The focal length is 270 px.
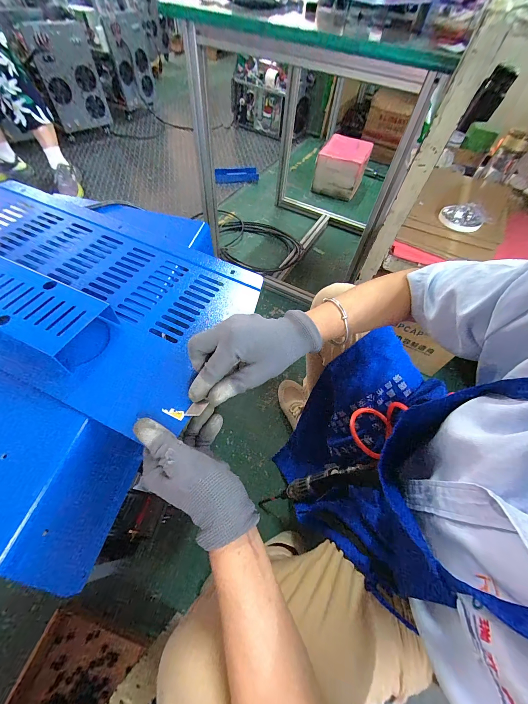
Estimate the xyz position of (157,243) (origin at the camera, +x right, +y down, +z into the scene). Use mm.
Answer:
(-173, -176, 438)

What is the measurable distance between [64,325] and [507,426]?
418 mm

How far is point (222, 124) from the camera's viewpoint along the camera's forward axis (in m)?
1.96

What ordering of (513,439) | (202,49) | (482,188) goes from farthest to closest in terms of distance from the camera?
(482,188)
(202,49)
(513,439)

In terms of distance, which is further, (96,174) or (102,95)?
(102,95)

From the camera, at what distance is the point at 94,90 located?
5.402 feet

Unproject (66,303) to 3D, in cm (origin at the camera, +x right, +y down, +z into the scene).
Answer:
(-22.2, -5.5, 30.4)

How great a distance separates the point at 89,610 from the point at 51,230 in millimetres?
704

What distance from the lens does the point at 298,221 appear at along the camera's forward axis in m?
1.40

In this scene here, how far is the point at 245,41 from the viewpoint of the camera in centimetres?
58.5

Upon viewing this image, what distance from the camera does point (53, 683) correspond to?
1.647ft

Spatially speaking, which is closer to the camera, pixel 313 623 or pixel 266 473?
pixel 313 623

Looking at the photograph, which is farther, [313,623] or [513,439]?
[313,623]

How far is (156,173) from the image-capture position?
1572 millimetres

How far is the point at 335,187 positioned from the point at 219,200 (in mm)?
649

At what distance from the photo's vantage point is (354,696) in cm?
27.1

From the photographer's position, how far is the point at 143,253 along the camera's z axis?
0.42 m

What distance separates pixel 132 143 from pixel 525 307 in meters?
2.39

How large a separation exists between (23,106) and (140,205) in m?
0.53

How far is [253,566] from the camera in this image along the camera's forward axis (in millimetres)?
230

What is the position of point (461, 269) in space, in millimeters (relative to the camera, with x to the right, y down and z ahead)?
(222, -92, 304)

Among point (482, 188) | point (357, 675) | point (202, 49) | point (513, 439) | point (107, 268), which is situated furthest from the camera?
point (482, 188)

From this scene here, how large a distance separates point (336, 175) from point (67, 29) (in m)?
1.60
